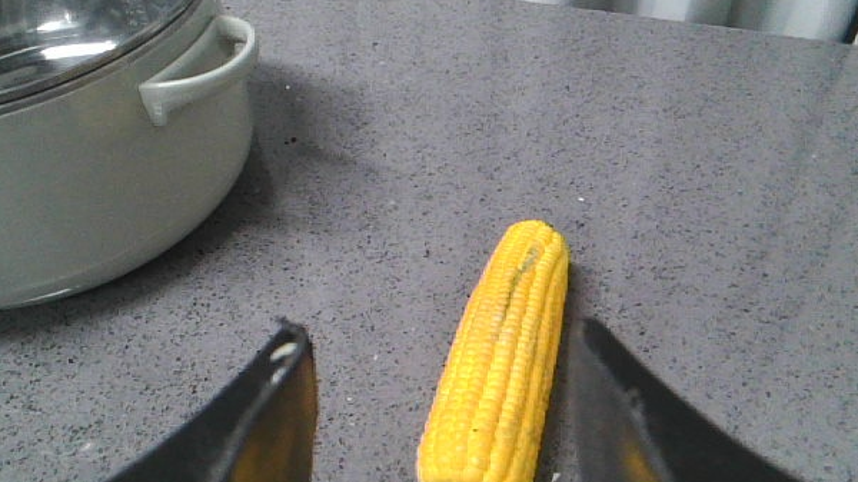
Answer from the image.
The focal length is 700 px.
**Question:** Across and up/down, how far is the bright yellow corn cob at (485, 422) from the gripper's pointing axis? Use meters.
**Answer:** In the gripper frame, pointing the fingers straight at the bright yellow corn cob at (485, 422) calls for a shift of 0.020 meters right and 0.118 meters down.

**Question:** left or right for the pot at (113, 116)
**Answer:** Confirmed: left.

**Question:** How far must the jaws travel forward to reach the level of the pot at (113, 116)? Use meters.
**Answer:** Around 0.223 meters forward.

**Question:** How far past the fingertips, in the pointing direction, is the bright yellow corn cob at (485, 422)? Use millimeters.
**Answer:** 129 millimeters ahead.

